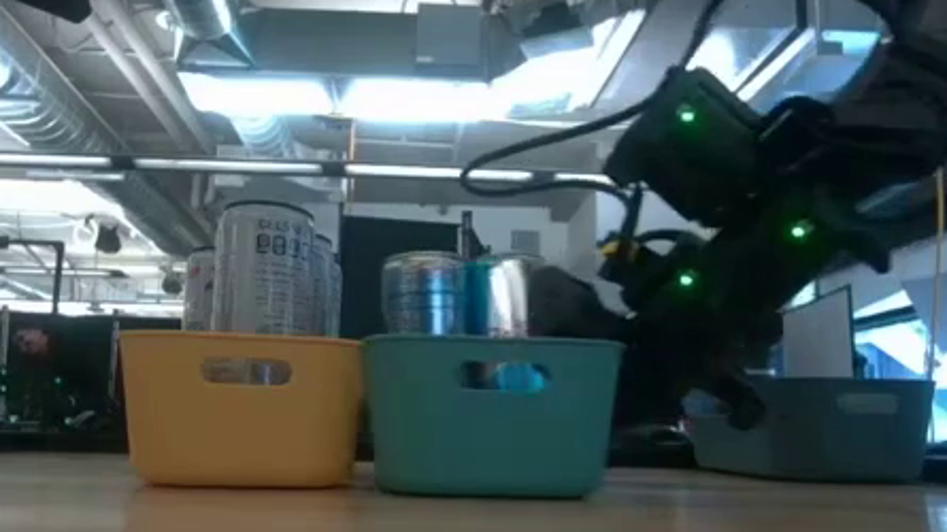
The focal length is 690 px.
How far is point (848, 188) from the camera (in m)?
0.38
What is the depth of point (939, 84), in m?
0.36
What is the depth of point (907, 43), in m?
0.37
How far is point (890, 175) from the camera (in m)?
0.36
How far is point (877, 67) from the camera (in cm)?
36.4
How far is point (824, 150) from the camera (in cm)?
37.9
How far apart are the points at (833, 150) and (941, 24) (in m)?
0.09
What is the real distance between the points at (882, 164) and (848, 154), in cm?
1.8
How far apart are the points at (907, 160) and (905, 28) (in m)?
0.08
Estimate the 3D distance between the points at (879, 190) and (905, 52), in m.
0.07
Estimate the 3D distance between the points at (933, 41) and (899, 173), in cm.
8.0
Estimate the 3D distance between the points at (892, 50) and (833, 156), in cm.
6.2
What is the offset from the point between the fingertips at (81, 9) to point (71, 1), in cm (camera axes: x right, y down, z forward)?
-0.2, -0.1, -0.7
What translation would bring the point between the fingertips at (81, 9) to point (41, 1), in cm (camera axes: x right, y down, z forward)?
-1.8, -0.2, -0.4
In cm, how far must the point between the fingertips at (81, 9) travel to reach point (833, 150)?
39.5
